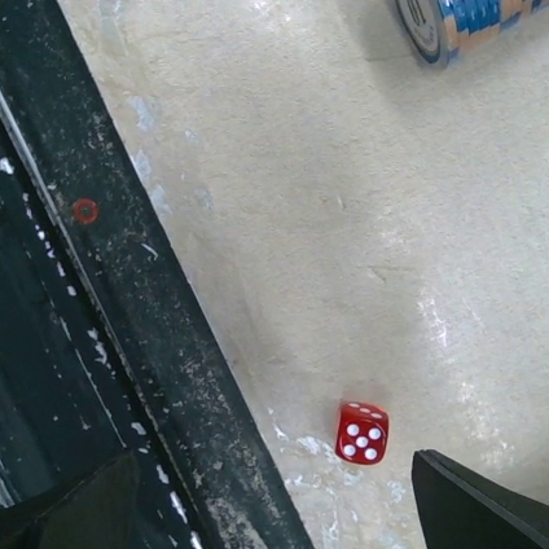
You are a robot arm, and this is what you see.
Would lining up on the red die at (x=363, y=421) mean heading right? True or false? True
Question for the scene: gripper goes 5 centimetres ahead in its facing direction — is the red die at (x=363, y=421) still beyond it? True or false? False
